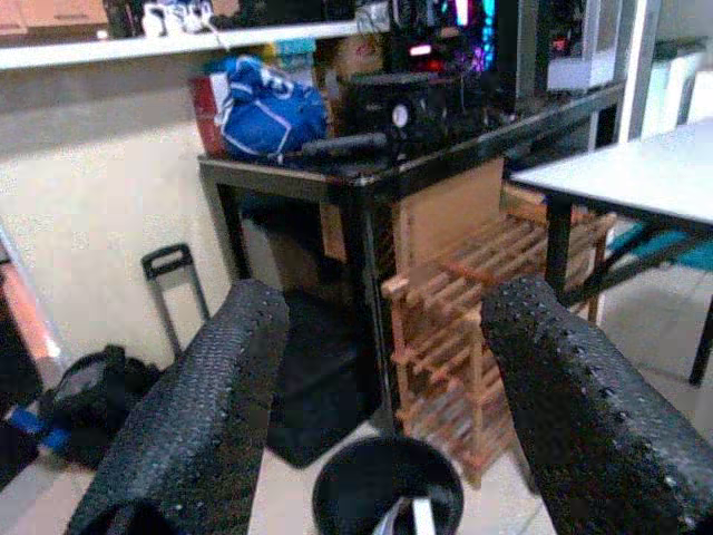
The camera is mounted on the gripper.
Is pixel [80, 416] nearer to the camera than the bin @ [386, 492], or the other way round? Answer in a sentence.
The nearer one is the bin @ [386, 492].
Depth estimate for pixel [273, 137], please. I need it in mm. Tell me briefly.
Roughly 1070 millimeters.
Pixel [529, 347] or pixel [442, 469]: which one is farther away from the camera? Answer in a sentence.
Pixel [442, 469] is further away.
